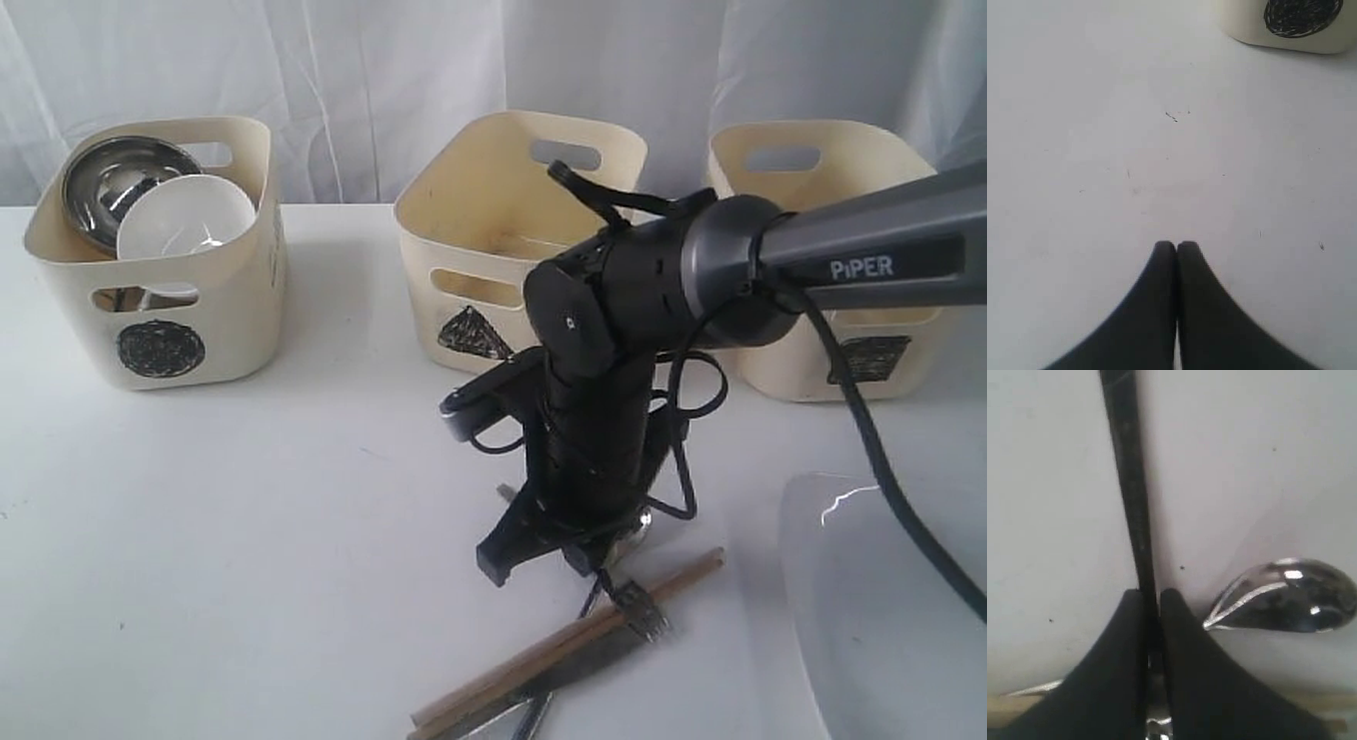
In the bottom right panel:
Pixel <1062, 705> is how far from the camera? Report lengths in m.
Approximately 0.069 m.
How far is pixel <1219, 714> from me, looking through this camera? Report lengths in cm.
Approximately 6.8 cm.
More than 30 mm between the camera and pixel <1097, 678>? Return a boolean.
True
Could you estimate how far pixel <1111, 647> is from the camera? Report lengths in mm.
Approximately 92 mm.
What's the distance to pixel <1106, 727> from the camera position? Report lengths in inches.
Approximately 2.4 in.
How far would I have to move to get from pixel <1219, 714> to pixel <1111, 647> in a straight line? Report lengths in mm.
Approximately 34 mm.
